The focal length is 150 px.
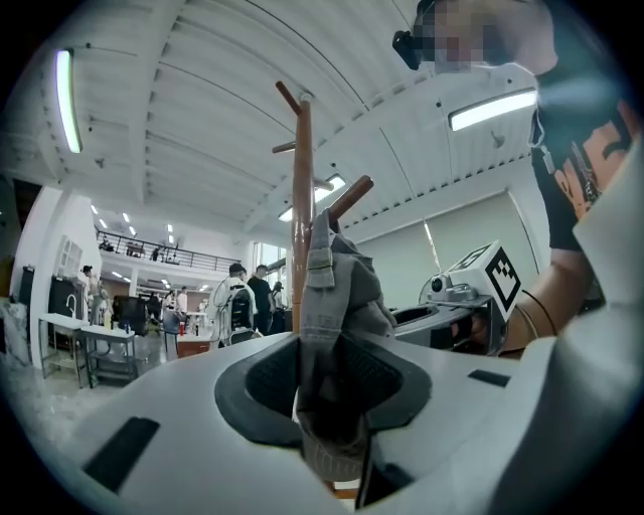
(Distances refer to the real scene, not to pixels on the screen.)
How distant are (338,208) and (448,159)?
2.710 m

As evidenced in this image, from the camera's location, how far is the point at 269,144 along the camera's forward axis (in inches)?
57.82

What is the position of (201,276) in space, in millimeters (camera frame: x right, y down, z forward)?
(-3126, 512, 3300)

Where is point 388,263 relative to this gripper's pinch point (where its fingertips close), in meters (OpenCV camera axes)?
(1.359, 0.086, 2.888)

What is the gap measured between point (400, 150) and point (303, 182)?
6.968ft

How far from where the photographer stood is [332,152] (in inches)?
64.45

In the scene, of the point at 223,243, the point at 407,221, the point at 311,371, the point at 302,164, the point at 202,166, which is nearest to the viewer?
the point at 311,371

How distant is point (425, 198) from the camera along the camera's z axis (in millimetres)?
2444

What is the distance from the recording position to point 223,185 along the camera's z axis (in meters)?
1.945

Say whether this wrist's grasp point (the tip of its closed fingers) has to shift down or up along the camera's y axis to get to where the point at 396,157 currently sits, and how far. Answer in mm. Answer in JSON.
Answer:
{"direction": "up", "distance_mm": 1378}

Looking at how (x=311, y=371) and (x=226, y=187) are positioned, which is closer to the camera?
(x=311, y=371)

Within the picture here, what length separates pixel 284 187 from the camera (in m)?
2.098

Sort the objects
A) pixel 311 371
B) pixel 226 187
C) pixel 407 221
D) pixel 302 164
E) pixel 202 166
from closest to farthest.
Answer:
pixel 311 371, pixel 302 164, pixel 202 166, pixel 226 187, pixel 407 221

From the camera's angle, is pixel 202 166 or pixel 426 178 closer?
pixel 202 166

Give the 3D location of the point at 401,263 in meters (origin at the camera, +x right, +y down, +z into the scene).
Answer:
(1.577, 0.134, 2.828)

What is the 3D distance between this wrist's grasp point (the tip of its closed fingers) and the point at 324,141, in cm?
196.2

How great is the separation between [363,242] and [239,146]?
9.564 ft

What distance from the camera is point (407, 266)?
2.765 meters

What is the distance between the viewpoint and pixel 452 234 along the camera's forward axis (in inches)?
88.90

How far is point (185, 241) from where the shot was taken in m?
3.018

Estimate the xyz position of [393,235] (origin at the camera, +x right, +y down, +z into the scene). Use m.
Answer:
(1.476, -0.427, 2.974)

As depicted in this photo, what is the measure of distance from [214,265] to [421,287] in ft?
15.658

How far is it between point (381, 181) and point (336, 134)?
108.1 cm

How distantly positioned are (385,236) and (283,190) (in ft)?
7.298

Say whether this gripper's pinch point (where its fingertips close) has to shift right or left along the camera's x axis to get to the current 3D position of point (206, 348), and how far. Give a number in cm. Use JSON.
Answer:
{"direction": "left", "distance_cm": 160.9}

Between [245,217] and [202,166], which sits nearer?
[202,166]

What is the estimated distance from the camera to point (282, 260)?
13.035 ft
